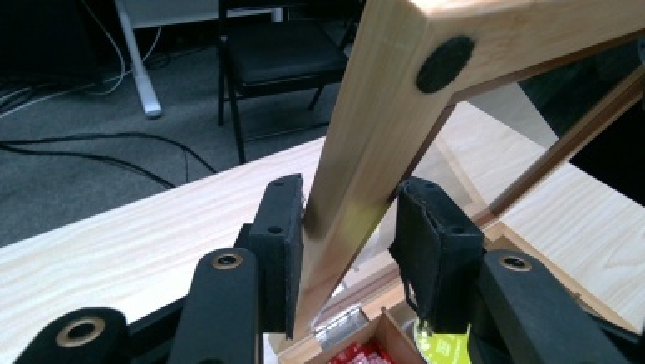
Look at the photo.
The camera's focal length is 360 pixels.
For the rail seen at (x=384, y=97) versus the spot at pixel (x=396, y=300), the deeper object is the spot at pixel (x=396, y=300).
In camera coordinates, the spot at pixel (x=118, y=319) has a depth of 0.057 meters.
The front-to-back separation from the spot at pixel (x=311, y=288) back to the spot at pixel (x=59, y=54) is 1.288 meters.
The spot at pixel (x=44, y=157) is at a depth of 1.340 meters.
